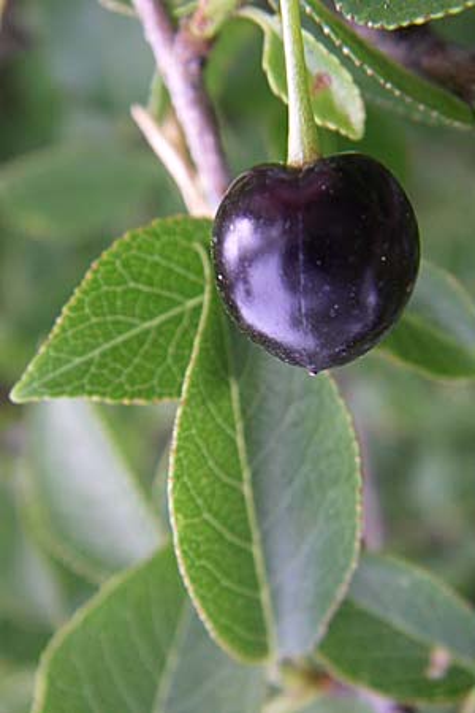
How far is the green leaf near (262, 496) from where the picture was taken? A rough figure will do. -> 11 centimetres.
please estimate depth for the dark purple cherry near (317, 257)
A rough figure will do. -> 9 centimetres.
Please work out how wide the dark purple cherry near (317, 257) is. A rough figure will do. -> 1 centimetre.
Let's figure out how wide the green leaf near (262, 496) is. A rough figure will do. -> 1 centimetre.
